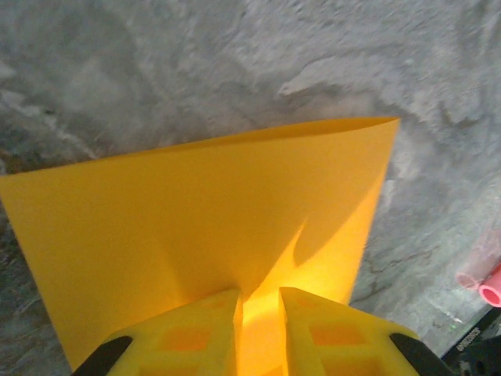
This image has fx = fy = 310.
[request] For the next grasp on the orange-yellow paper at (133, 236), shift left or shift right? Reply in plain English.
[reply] Pretty sure it's left.
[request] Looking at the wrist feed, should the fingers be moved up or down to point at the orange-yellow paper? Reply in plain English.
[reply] The answer is up.
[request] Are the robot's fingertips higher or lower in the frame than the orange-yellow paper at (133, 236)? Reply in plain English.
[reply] The robot's fingertips are lower in the frame.
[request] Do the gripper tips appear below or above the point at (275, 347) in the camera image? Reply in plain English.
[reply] The gripper tips appear above the point at (275, 347) in the camera image.
